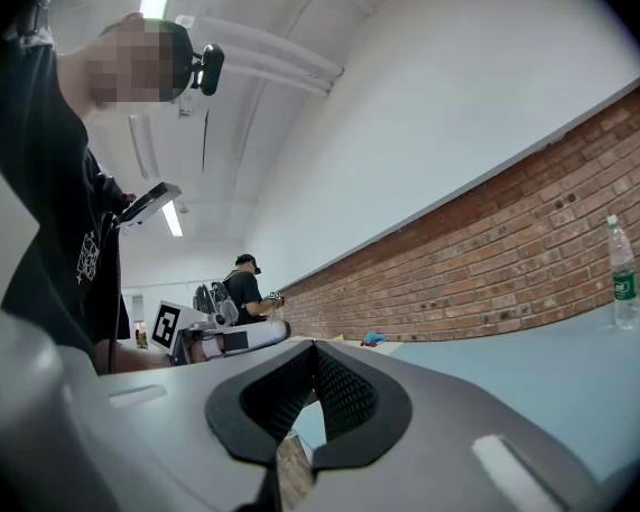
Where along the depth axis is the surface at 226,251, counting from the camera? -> Approx. 3957 mm
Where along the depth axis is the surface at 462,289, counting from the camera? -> Approx. 654 mm
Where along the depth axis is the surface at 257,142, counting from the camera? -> Approx. 1813 mm
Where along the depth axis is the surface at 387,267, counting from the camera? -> Approx. 1013 mm
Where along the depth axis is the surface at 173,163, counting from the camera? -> Approx. 1313 mm
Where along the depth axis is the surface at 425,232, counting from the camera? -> Approx. 805 mm
